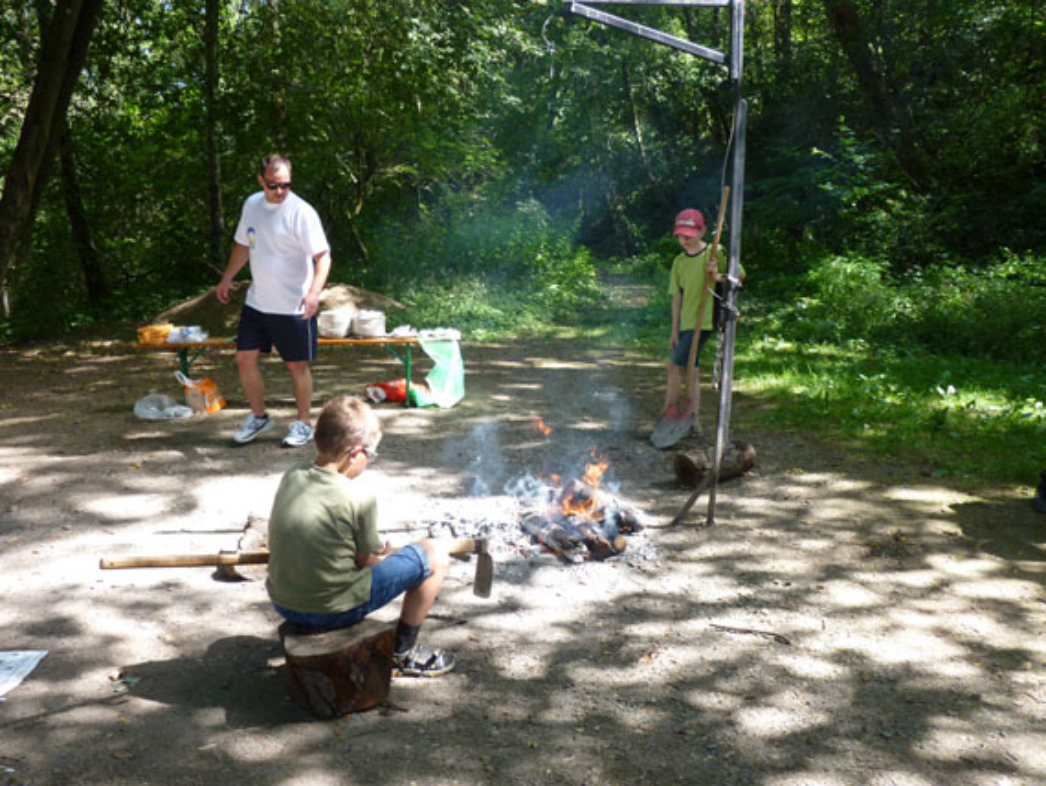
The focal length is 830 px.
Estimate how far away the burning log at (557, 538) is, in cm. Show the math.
Opposite edges: (520, 517), (587, 558)
True span: about 44.7 cm
Apparent span = sqrt((587 - 520)^2 + (558 - 517)^2) = 79 px
Depth = focal length * true span / apparent span = 830 * 44.7 / 79 = 469.6 cm
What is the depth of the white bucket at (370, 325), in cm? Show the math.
Opposite edges: (351, 323), (386, 323)
True span: about 35.2 cm
Apparent span = 386 - 351 = 35 px
Depth = focal length * true span / apparent span = 830 * 35.2 / 35 = 834.7 cm
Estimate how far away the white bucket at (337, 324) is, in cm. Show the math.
Opposite edges: (317, 321), (351, 321)
True span: about 35.0 cm
Apparent span = 351 - 317 = 34 px
Depth = focal length * true span / apparent span = 830 * 35.0 / 34 = 854.4 cm
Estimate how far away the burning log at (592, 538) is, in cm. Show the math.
Opposite edges: (569, 541), (626, 541)
True span: about 32.6 cm
Apparent span = 626 - 569 = 57 px
Depth = focal length * true span / apparent span = 830 * 32.6 / 57 = 474.7 cm
